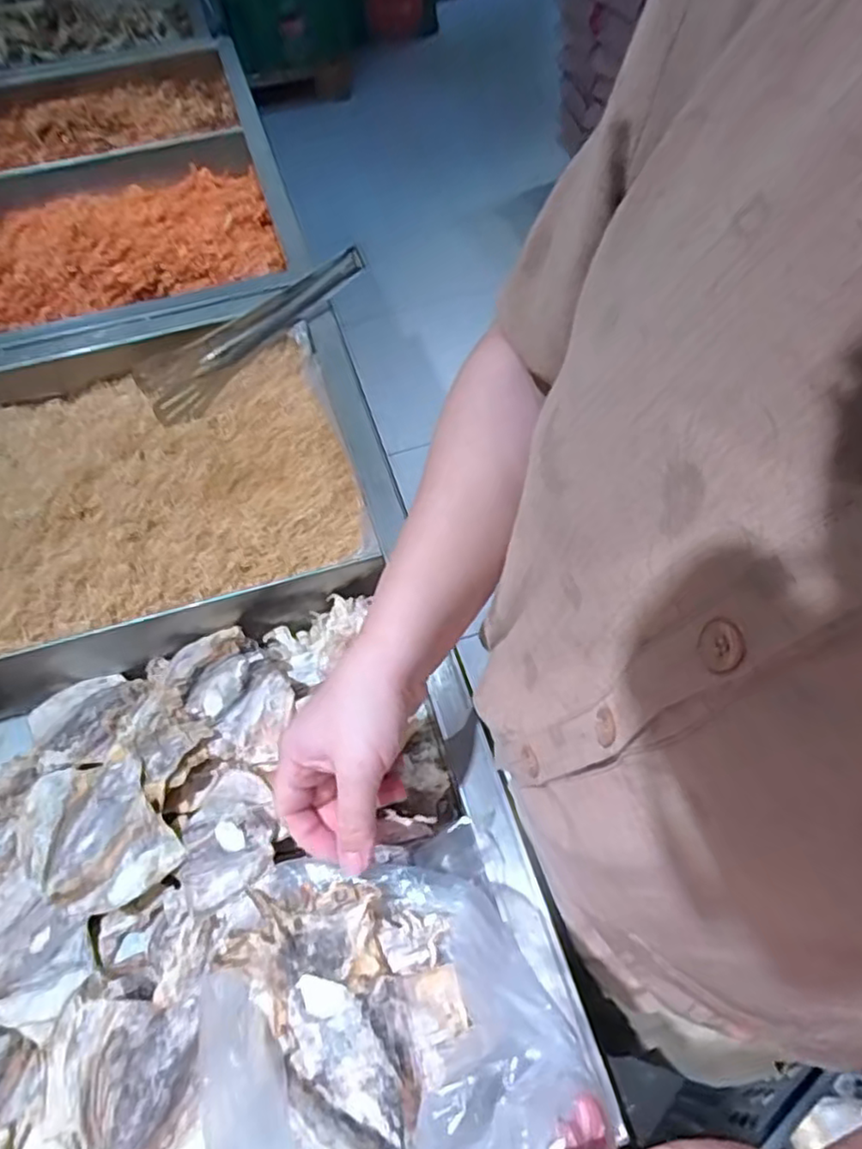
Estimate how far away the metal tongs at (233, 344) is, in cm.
71.0
